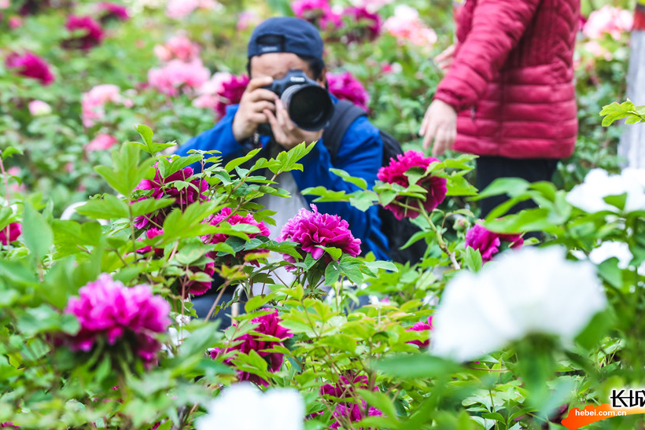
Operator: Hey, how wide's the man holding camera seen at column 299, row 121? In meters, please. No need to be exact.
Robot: 0.5 meters
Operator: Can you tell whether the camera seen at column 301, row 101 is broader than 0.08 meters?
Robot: yes
